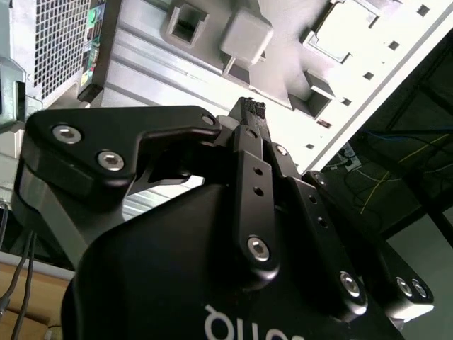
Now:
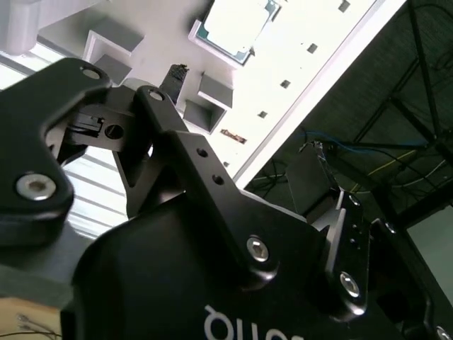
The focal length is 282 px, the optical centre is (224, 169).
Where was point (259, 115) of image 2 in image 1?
[343, 102]
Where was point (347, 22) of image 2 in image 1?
[424, 23]
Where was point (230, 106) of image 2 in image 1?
[334, 96]
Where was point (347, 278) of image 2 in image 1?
on the gripper
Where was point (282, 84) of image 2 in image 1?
[365, 76]
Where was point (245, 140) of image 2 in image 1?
[329, 125]
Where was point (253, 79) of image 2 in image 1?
[344, 74]
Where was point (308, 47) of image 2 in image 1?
[389, 44]
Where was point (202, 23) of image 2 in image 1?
[314, 32]
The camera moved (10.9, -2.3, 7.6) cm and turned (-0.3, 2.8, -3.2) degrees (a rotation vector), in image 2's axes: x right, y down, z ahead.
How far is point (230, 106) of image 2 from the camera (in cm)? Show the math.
Match in image 1: (334, 96)
Lens distortion: small
Corrected for the turn = (334, 96) rotated by (0.3, -2.8, 3.2) degrees = (322, 102)
Disparity in x = 322 - 230 = 92 px
Pixels from centre = 322 - 224 = 98 px
Depth = (focal length * move right - pixels from centre * move ahead) / disparity = (282 * 10.9 - 98 * 7.6) / 92 = (3073.8 - 744.8) / 92 = 2329 / 92 = 25.3 cm
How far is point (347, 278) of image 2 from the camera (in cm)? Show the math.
Match in image 1: it moves with the camera, so can't triangulate
Depth by eye ≈ 7.7 cm
